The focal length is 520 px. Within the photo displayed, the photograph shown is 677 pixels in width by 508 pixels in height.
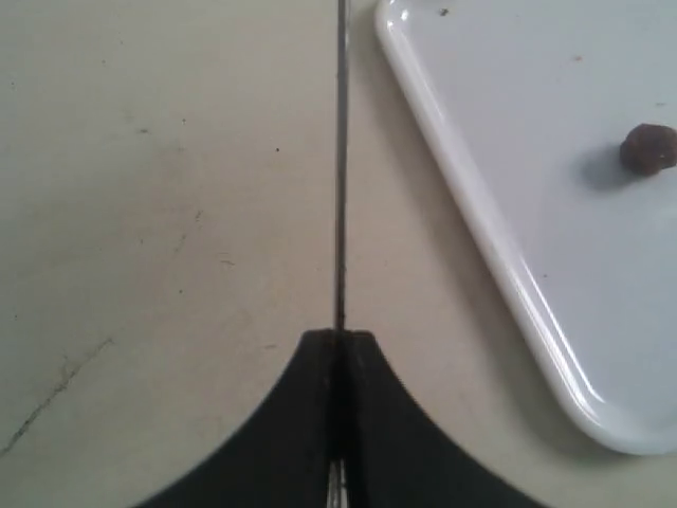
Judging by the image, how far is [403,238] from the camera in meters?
0.248

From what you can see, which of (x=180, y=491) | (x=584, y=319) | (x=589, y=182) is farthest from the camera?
(x=589, y=182)

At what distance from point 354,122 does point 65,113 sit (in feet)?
0.513

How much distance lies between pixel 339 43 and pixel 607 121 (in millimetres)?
147

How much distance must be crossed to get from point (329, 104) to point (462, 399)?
0.528 feet

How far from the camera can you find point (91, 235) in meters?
0.256

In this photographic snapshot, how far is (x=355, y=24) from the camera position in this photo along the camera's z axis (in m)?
0.299

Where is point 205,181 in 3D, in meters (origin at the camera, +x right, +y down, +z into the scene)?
(-0.066, -0.025, 0.264)

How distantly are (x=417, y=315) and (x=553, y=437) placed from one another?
7.2 centimetres

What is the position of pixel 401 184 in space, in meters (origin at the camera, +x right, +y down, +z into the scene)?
(0.032, -0.023, 0.259)

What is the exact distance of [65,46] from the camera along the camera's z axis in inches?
11.85

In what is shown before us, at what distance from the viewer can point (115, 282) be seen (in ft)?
0.808

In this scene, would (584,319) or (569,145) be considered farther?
(569,145)

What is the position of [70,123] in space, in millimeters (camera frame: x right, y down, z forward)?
(-142, -57, 281)

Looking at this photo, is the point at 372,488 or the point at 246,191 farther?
the point at 246,191

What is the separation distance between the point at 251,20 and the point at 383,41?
0.261 feet

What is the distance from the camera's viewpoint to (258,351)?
23.1cm

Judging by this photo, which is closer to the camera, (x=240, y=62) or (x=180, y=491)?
(x=180, y=491)

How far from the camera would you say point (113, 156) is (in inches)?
10.71

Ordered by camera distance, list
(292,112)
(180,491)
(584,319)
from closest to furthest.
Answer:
(180,491), (584,319), (292,112)

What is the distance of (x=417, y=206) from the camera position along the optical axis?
0.254 metres

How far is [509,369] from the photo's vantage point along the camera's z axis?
22.4cm
